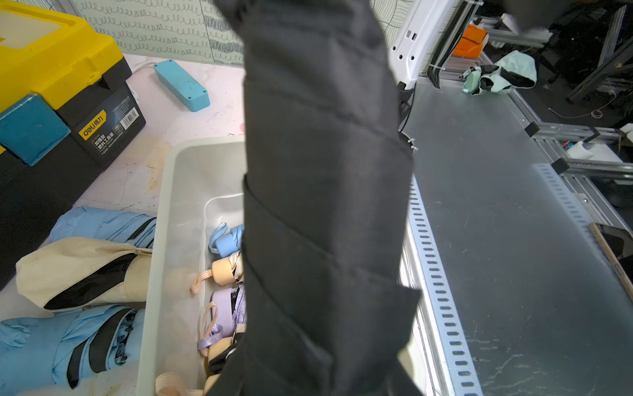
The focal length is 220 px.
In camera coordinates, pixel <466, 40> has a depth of 77.0 cm.
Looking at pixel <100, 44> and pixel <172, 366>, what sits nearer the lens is pixel <172, 366>.
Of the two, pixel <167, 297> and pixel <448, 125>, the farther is pixel <448, 125>.
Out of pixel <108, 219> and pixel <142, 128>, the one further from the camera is pixel <142, 128>.
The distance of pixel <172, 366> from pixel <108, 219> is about 24.7 cm.
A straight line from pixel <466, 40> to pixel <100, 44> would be 100.2 cm long.
